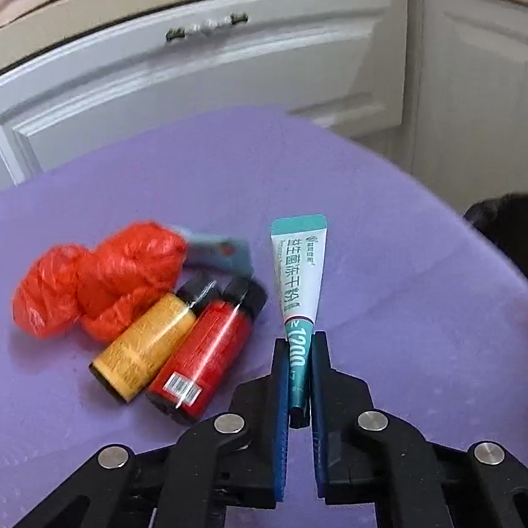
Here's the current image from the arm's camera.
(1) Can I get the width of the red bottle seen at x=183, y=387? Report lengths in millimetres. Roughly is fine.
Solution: 22mm
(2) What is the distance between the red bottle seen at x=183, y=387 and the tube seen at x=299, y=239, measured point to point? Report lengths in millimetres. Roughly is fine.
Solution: 73mm
